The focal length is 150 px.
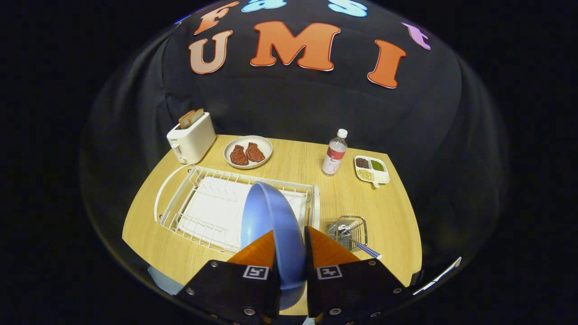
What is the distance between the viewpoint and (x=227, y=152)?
52.3 centimetres

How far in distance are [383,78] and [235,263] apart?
712 mm

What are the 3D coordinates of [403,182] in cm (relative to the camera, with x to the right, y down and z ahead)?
(76.0, 11.3, 81.9)

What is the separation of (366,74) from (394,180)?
500 millimetres

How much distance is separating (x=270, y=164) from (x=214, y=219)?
28.6 cm

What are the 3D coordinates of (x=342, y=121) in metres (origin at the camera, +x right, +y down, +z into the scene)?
(0.217, -0.238, 0.601)

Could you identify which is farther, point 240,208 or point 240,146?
point 240,146

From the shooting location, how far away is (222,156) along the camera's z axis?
52.9cm

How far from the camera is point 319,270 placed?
63 millimetres

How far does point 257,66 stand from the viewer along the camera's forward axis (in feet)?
1.442

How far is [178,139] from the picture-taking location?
0.374 m

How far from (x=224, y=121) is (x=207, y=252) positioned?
26.36 inches

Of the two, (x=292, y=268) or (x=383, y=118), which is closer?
(x=292, y=268)

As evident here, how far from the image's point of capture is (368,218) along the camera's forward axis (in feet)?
1.263

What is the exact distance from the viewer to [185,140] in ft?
1.269

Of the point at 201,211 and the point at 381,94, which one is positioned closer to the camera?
the point at 201,211

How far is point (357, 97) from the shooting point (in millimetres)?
498
